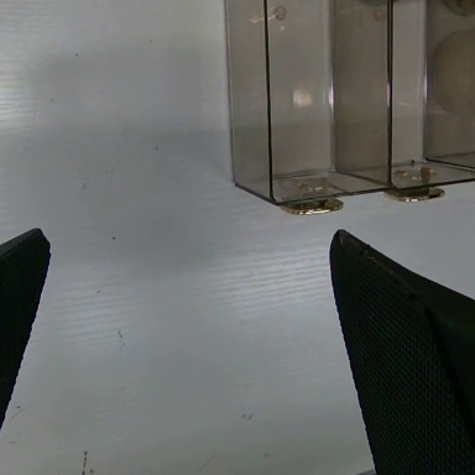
Side of the rack at 304,104 with respect to the end effector: left or right?
Answer: Right.
What's the approach-axis offset to the rack at 304,104 from the fingertips? A rough figure will do. Say it as you would aloud.
Answer: One hundred seventy-two millimetres.
